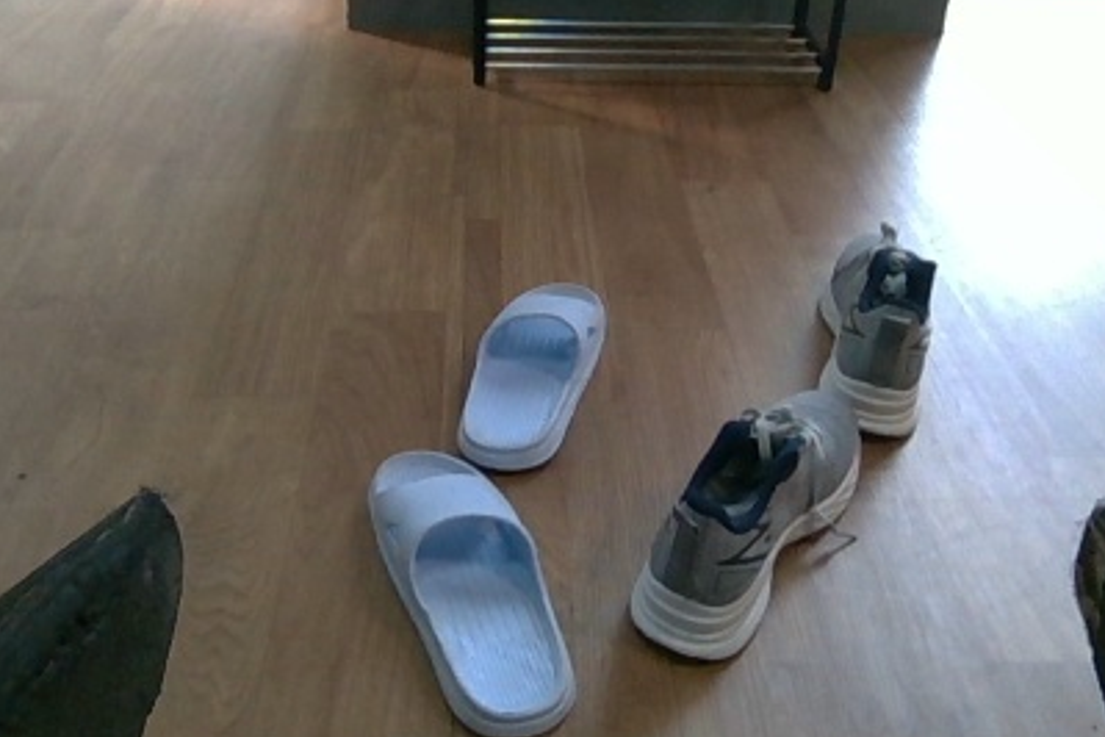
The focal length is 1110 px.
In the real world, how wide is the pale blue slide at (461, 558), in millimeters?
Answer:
91
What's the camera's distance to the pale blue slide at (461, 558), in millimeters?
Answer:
736
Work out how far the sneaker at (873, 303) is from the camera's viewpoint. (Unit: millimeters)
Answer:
871
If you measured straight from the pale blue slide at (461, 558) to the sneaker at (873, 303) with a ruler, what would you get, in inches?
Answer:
15.1
